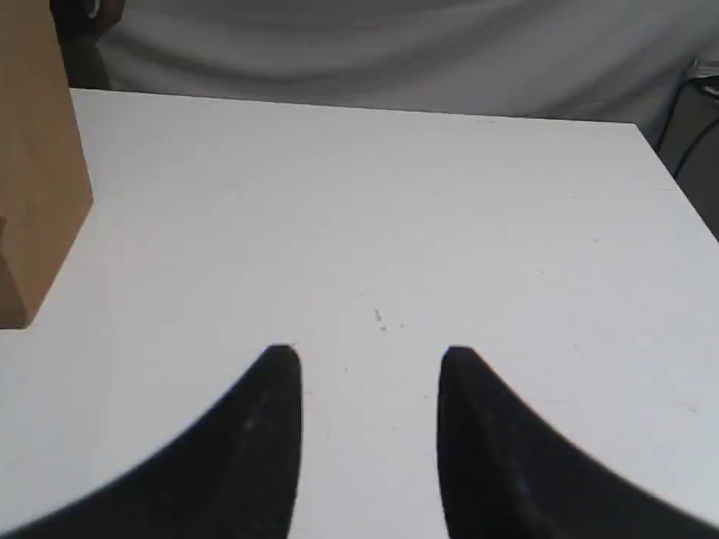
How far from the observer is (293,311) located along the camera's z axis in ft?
1.376

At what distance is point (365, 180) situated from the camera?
55.3cm

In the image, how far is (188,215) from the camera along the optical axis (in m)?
0.497

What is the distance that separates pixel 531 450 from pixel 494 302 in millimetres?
361

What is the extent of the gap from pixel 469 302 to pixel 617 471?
0.444 feet

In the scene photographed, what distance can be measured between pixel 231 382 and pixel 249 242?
13.0 cm

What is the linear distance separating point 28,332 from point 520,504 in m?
0.379

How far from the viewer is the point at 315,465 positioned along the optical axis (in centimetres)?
33.2

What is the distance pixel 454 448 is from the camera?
4.12 inches

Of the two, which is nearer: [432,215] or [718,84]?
[432,215]

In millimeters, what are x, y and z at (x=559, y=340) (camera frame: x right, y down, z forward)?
(119, 43, 412)

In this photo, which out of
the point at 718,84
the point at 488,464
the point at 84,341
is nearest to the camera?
the point at 488,464

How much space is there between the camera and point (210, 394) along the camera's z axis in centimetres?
36.2

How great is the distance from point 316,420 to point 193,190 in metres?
0.245

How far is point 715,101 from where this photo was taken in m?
1.077

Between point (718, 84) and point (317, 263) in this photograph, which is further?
point (718, 84)

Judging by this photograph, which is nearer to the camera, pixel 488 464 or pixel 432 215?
pixel 488 464

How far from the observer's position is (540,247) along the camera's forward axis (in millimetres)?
492

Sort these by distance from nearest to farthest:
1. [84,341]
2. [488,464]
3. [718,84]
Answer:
[488,464], [84,341], [718,84]

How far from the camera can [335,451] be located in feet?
1.111

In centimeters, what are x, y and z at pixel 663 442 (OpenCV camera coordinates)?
(15.5, 8.8, 35.5)

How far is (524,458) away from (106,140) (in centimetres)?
56.7

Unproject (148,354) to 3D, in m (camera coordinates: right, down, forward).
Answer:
(-0.116, 0.046, 0.383)
